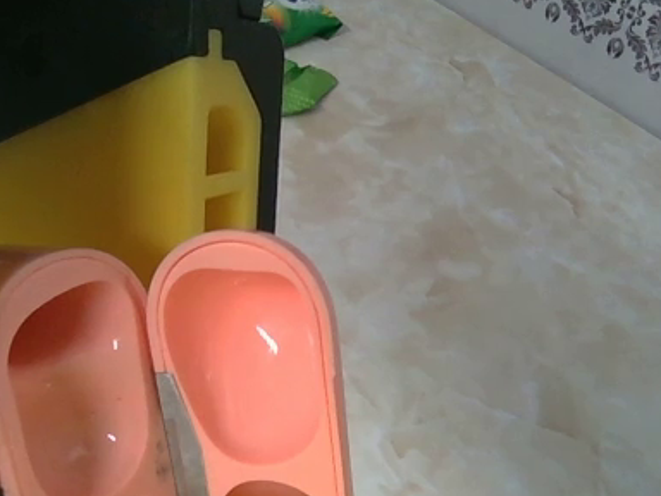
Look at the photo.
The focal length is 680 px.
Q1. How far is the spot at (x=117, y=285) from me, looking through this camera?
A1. Maybe 3.1 in.

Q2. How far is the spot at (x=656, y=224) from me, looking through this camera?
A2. Maybe 17.3 in.

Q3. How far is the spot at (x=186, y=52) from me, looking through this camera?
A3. Maybe 3.8 in.

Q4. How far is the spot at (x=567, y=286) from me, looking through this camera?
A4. Maybe 15.7 in.

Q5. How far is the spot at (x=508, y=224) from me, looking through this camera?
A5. Maybe 16.9 in.

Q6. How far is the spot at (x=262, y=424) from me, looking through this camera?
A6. Maybe 3.3 in.

